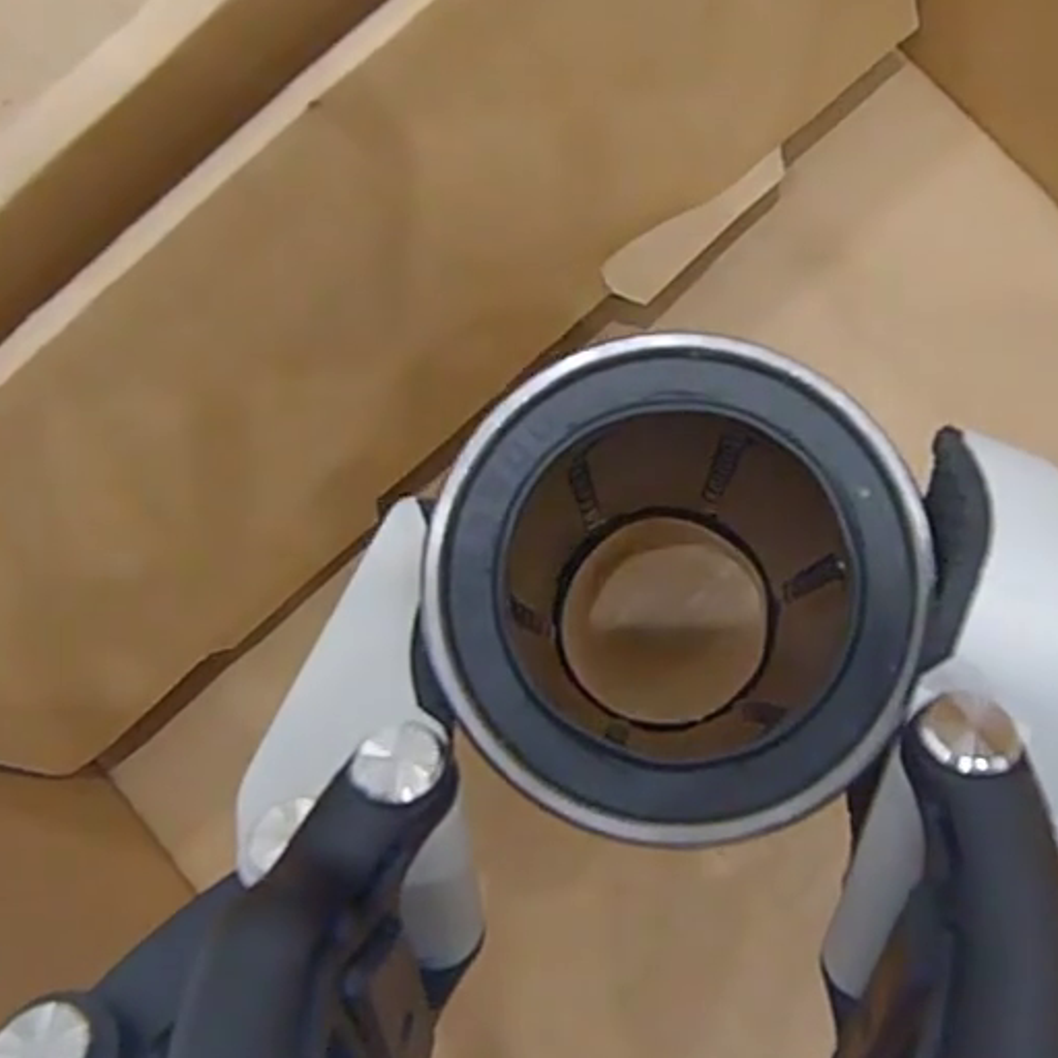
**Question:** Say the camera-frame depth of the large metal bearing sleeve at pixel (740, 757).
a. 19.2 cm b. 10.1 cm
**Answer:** b

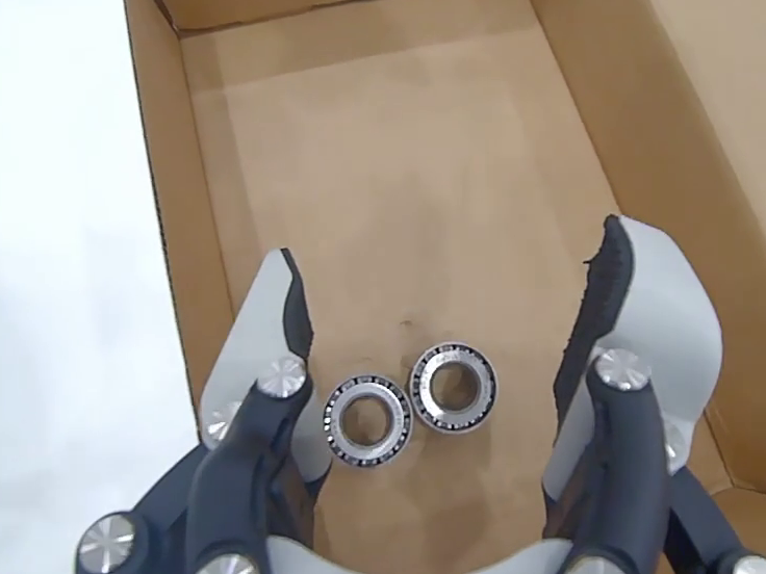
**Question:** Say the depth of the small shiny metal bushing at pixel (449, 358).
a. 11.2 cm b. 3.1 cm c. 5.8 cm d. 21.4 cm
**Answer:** d

